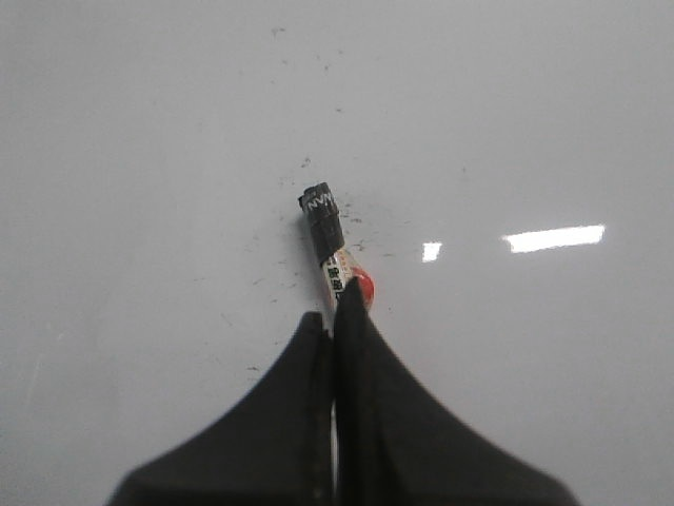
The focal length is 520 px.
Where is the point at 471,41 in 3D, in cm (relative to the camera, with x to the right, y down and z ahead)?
(8.7, -12.2, 33.8)

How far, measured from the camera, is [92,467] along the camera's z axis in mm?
333

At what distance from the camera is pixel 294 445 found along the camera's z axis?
0.066m

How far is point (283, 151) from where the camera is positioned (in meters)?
0.344

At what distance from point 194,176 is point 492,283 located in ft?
0.676

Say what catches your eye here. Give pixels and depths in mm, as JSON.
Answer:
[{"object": "whiteboard", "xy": [527, 105], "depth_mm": 330}, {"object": "marker", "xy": [323, 216], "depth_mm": 307}]

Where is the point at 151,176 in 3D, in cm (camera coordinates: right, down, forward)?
(-12.7, -3.6, 35.1)

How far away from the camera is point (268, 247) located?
0.338 m

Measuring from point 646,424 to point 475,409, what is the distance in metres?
0.096

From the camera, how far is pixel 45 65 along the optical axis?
1.215 feet

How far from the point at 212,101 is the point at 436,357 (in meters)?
0.224

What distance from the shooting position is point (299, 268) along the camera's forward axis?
0.334 m

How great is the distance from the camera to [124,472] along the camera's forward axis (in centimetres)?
33.1

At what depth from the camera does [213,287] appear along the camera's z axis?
33.8cm

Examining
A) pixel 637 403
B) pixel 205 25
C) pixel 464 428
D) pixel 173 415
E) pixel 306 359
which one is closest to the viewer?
pixel 464 428

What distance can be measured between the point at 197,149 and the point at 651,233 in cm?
29.1

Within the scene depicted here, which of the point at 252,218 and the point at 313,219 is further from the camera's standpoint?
the point at 252,218

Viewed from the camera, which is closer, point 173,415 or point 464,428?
point 464,428
